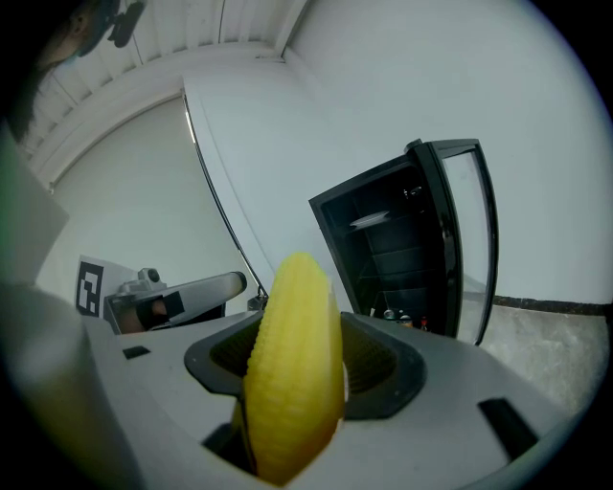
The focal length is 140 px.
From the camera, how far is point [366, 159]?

Around 82.1 centimetres.

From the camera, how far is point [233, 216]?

Around 76.6 centimetres.

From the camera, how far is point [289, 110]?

Around 88.8 centimetres.

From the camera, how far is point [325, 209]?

Around 51.1 centimetres.

